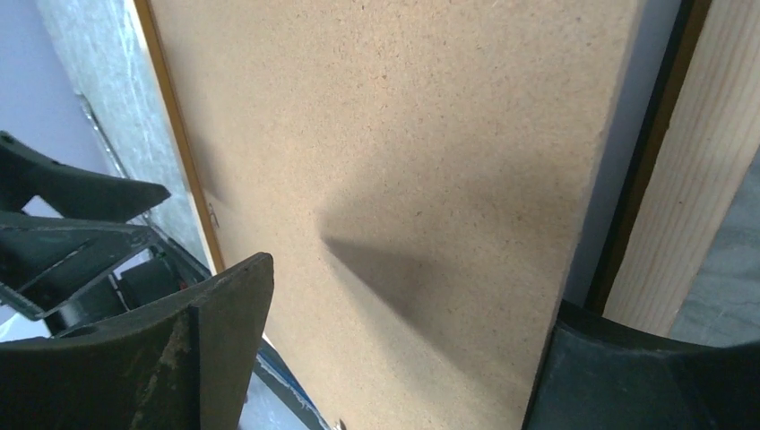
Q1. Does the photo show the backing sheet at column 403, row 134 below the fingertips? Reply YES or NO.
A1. NO

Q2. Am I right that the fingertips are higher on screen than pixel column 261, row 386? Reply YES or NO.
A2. YES

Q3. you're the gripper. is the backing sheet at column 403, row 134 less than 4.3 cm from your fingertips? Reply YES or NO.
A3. NO

